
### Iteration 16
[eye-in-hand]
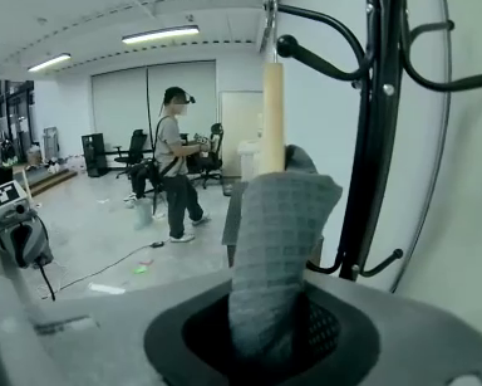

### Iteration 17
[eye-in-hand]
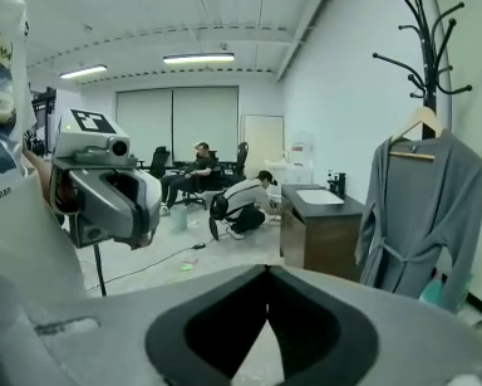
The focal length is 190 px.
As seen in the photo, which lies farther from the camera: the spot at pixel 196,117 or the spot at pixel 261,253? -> The spot at pixel 196,117.
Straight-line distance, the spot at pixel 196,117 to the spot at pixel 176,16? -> 2.39 meters
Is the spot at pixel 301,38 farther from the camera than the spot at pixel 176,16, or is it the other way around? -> The spot at pixel 301,38 is further away.
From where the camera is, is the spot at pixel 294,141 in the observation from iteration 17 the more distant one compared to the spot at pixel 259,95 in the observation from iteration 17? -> no
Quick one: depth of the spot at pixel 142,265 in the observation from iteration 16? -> Depth: 1.73 meters.
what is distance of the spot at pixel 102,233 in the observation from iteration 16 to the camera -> Its depth is about 2.16 meters.
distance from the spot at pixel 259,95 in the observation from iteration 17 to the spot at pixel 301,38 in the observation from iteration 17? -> I get 1.79 meters.
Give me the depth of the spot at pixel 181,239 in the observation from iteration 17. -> I'd say 2.26 meters.
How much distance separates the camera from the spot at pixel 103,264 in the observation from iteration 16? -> 1.70 meters, roughly.
